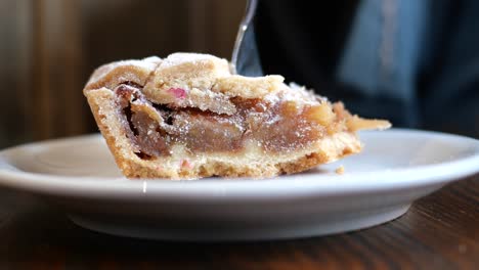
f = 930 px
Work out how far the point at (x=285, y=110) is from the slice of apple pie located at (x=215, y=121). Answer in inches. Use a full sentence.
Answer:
The actual distance between the point at (x=285, y=110) and the slice of apple pie located at (x=215, y=121) is close to 1.1in.
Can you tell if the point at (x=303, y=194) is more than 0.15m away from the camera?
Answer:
Yes
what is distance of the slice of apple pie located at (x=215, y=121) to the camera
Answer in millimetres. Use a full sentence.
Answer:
The slice of apple pie located at (x=215, y=121) sits 377mm from the camera.
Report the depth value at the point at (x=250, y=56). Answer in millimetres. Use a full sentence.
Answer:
The point at (x=250, y=56) is at a depth of 414mm.
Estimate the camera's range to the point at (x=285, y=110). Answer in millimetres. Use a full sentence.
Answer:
The depth of the point at (x=285, y=110) is 381mm.
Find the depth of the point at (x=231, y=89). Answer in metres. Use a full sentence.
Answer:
From where the picture was taken, the point at (x=231, y=89) is about 0.374m away.
